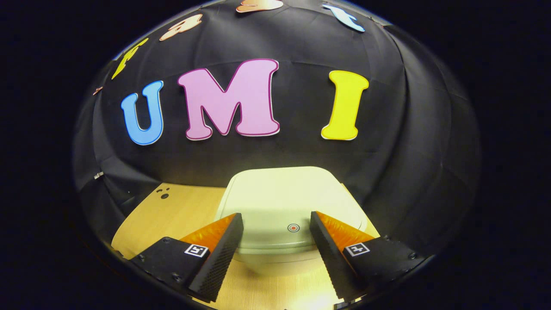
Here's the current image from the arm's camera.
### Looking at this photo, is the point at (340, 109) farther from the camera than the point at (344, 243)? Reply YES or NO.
YES

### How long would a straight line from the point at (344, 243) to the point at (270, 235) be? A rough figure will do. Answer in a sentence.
My estimate is 0.08m.

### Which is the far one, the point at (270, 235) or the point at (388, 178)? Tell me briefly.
Probably the point at (388, 178).

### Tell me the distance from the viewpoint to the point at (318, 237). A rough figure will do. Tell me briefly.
About 0.10m from the camera.

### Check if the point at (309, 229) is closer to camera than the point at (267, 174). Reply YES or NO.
YES

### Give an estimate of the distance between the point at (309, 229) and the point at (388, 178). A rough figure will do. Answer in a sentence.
It comes to 0.66m.

